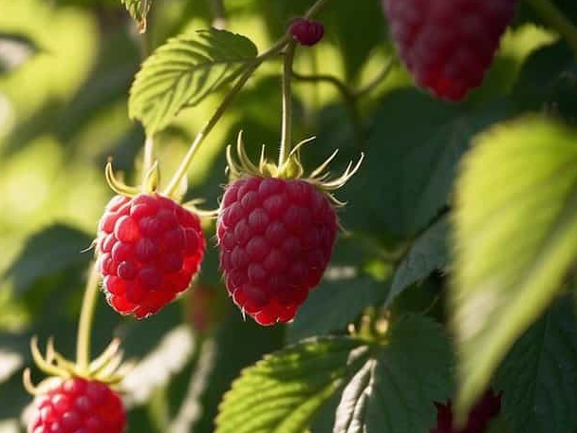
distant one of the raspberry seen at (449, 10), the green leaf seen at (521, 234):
The raspberry
